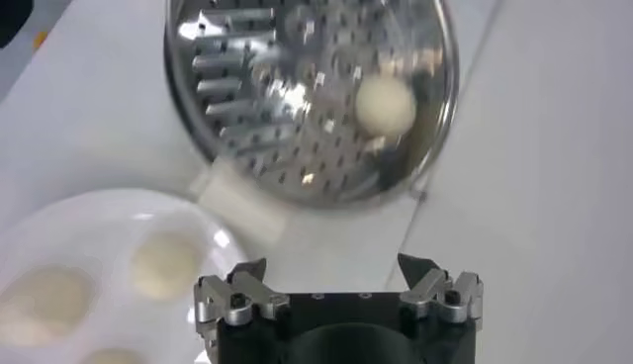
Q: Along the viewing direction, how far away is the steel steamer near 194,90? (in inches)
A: 12.1
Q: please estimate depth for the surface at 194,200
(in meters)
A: 0.445
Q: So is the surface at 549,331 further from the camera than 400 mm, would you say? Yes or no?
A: yes
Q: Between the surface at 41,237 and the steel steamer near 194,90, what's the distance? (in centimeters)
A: 25.2
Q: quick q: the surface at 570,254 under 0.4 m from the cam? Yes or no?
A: no
